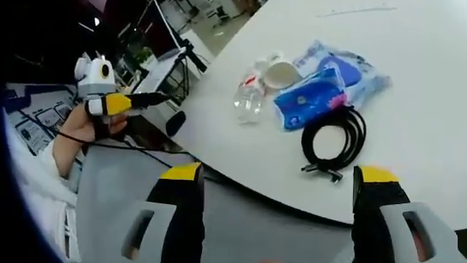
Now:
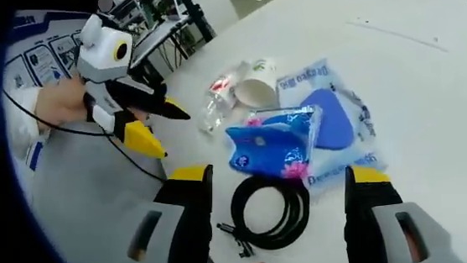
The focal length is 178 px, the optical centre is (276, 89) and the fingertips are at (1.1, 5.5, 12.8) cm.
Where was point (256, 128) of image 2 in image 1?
[297, 89]
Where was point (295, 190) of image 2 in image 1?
[344, 117]
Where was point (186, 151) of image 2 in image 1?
[236, 144]
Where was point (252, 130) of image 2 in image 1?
[294, 92]
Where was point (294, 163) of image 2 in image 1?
[334, 98]
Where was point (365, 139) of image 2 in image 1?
[368, 70]
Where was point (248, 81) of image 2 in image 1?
[273, 67]
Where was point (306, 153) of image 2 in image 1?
[339, 87]
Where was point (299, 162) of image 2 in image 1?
[337, 95]
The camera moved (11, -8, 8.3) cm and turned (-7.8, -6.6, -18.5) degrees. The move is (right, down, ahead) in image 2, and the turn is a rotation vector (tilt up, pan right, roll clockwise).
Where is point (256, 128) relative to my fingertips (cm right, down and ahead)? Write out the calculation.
Match in image 1: (297, 89)
Lens distortion: small
Without the rotation = (297, 89) rotated by (7.8, 6.6, 18.5) degrees = (321, 75)
Parallax in x = 321 - 256 = 65 px
Pixels from centre = 321 - 276 = 45 px
Depth = (focal length · move right - pixels from centre · move ahead) / parallax = (178 · 11 - 45 · 8.3) / 65 = (1958 - 373.5) / 65 = 1584.5 / 65 = 24.4 cm
Right of the camera = (x - centre x) · depth / focal length = (256 - 276) · 24.4 / 178 = -2.7 cm
Down from the camera = (y - centre y) · depth / focal length = (128 - 89) · 24.4 / 178 = 5.3 cm
Offset = (right, down, depth) - fingertips = (-2.7, 5.3, 24.4) - (1.1, 5.5, 12.8) = (-3.8, -0.2, 11.6) cm
Between the fingers? no
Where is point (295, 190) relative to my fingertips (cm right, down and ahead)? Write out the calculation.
Match in image 1: (344, 117)
Lens distortion: too large to triangulate
Depth ≈ 20.1 cm
Right of the camera ≈ 2.5 cm
Down from the camera ≈ 12.8 cm
Offset = (right, down, depth) - fingertips = (2.5, 12.8, 20.1) - (1.1, 5.5, 12.8) = (1.4, 7.3, 7.3) cm
Between the fingers? no
